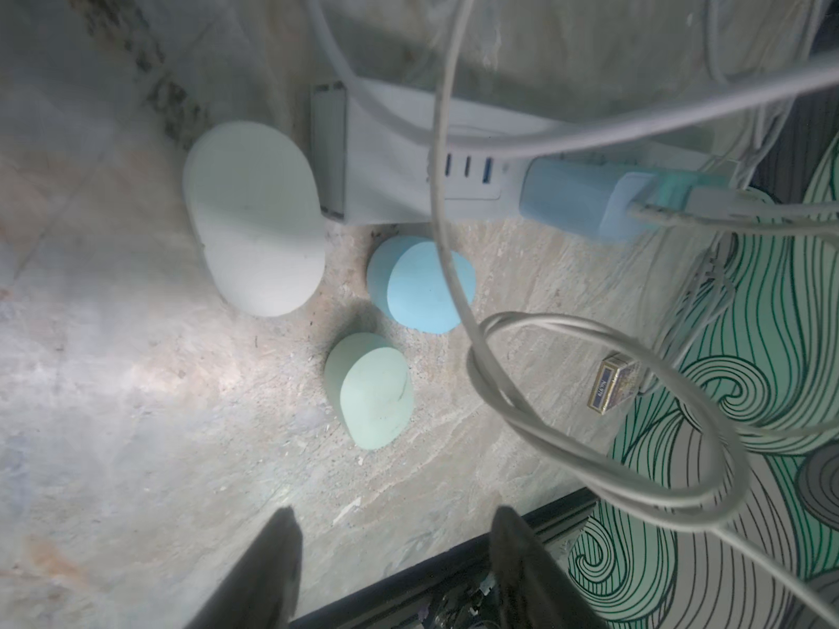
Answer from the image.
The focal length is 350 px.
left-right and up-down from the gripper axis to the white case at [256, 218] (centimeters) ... 4 to the left, 6 up
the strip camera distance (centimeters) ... 13
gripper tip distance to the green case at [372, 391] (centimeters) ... 8
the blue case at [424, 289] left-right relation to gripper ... right
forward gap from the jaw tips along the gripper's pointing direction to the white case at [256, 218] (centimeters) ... 5
